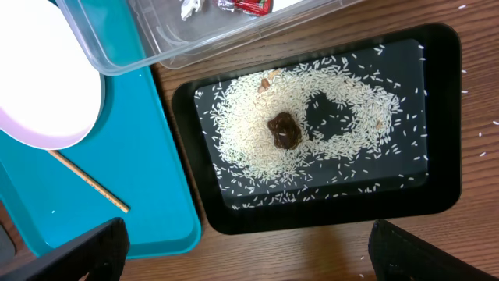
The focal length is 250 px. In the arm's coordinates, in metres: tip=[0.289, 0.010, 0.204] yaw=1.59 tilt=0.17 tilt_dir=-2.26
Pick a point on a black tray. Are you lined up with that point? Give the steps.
Black tray: at (430, 198)
Spot straight below the gripper: (271, 113)
Error right in the picture ≈ 0.183 m
Error up in the picture ≈ -0.091 m
Picture right, in the arm's axes = (cos(yaw), sin(yaw)) = (cos(1.59), sin(1.59)) = (-0.019, 1.000)
Picture up, in the arm's axes = (-sin(yaw), cos(yaw)) = (-1.000, -0.019)
Move = error right × picture right + error up × picture up = 0.183 × (-0.019, 1.000) + (-0.091) × (-1.000, -0.019) = (0.088, 0.185) m
New position = tip + move = (0.289, 0.010) + (0.088, 0.185) = (0.377, 0.195) m
Length of the move = √(0.088² + 0.185²) = 0.205 m
Lined up (within 0.02 m)? 0.205 ≥ 0.02, so no
